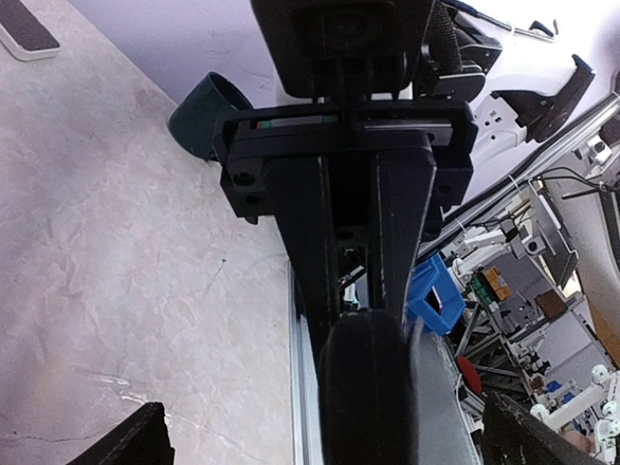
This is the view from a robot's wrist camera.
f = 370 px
What distance is pixel (x=23, y=297) from the camera at? Round it. Answer in a sentence. -> The range from the camera to pixel (x=23, y=297) is 17 cm.
I want the one farther from the camera, pixel (x=578, y=461) or pixel (x=120, y=335). Answer in a sentence. -> Ranking pixel (x=578, y=461) and pixel (x=120, y=335) by depth, the farther comes out as pixel (x=120, y=335).
From this vantage point, how far off is pixel (x=93, y=197)? Round it. Answer in a sentence. -> In this image, the depth of pixel (x=93, y=197) is roughly 27 cm.
Compute the norm of the vector from pixel (x=288, y=117) to pixel (x=120, y=335). Round it. Answer in a sentence. -> The direct distance between pixel (x=288, y=117) and pixel (x=120, y=335) works out to 18 cm.
